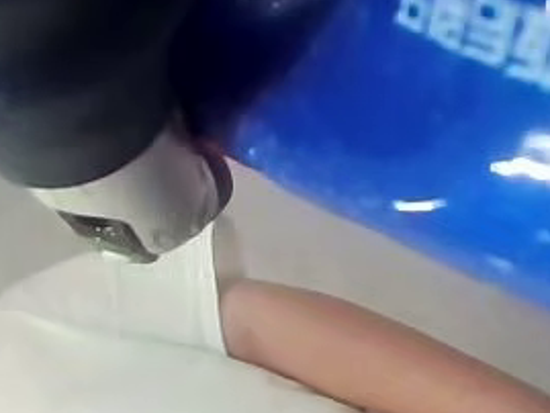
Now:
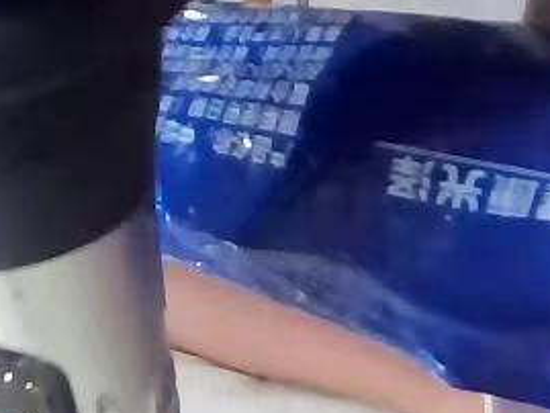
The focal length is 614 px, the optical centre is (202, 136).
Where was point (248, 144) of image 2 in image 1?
moved
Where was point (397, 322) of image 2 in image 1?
moved
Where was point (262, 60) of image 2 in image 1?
moved
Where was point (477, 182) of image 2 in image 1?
moved
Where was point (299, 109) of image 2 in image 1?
moved
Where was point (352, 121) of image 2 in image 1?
moved
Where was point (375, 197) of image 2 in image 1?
moved
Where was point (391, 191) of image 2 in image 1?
moved
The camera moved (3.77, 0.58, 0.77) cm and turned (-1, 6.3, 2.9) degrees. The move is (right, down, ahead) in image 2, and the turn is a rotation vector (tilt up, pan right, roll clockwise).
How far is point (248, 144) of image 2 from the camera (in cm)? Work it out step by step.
In image 1: it moved, so can't triangulate
Depth ≈ 11.6 cm
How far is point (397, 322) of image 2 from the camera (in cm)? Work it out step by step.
In image 1: it moved, so can't triangulate
Depth ≈ 9.6 cm
